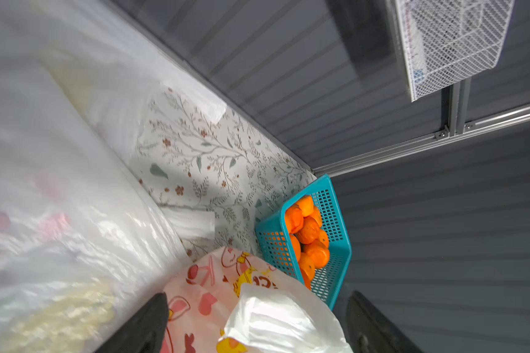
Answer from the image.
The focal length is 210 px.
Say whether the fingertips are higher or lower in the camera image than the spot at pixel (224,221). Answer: lower
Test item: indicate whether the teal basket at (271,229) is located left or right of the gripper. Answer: right
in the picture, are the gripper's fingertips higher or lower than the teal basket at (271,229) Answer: lower
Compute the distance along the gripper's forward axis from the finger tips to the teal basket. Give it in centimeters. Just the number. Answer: 28.9
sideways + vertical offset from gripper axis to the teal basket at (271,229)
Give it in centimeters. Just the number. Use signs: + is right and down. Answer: 3.3, 18.9
